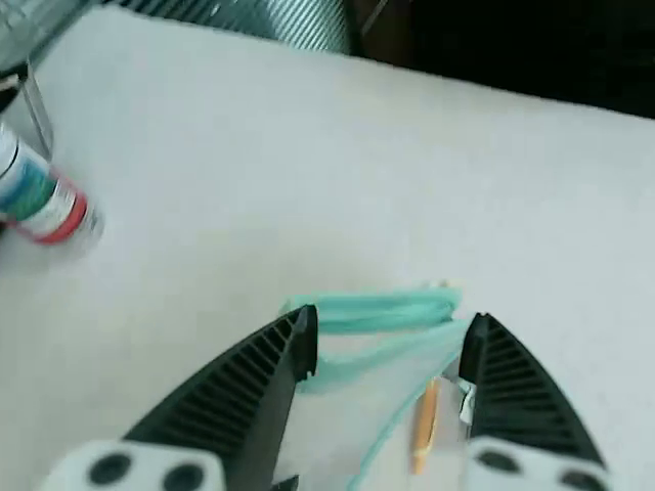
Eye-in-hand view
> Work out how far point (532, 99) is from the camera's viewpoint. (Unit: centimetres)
~45.6 centimetres.
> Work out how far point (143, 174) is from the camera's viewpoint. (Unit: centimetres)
~50.4 centimetres.
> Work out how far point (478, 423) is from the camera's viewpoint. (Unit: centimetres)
~8.6 centimetres.
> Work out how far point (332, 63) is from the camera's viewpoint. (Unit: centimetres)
~52.4 centimetres.
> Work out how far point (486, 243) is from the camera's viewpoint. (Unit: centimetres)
~40.5 centimetres.
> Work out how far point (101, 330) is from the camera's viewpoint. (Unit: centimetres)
~43.0 centimetres.
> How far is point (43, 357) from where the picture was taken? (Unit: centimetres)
~42.7 centimetres.
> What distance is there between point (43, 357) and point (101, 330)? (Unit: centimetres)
~5.8 centimetres.
